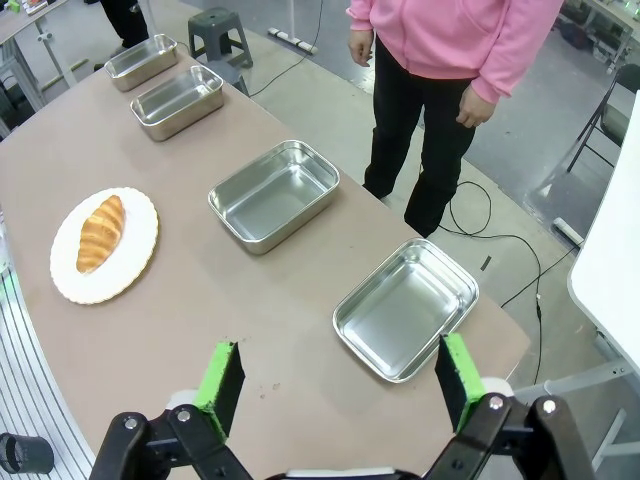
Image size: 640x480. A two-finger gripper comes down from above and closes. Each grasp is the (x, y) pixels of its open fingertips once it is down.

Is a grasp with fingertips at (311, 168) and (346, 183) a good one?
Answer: No

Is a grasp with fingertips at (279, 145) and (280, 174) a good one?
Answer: Yes

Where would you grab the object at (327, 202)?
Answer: [[218, 237], [239, 225]]

